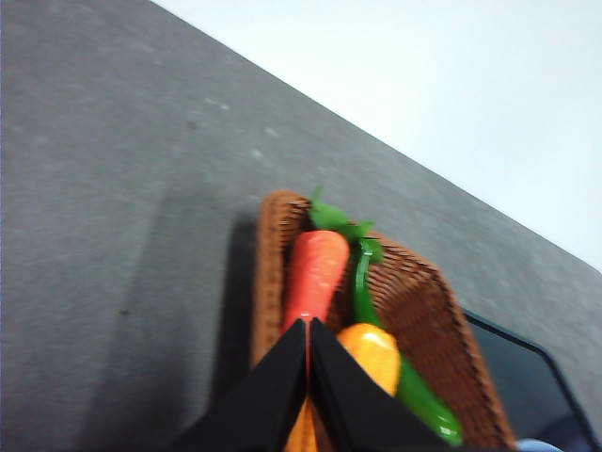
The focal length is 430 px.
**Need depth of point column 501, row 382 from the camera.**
Maybe 45.0 cm.

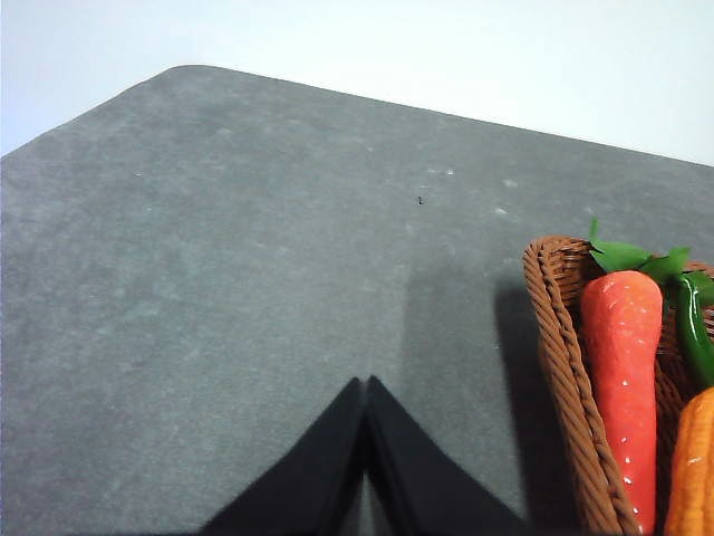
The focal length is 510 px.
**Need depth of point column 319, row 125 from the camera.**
Maybe 60.5 cm.

